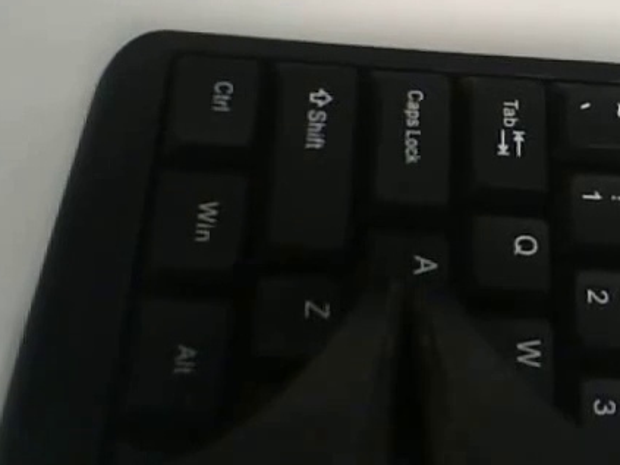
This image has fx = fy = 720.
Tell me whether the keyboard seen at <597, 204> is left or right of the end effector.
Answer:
Right.
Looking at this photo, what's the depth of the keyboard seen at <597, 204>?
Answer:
5 inches from the camera.
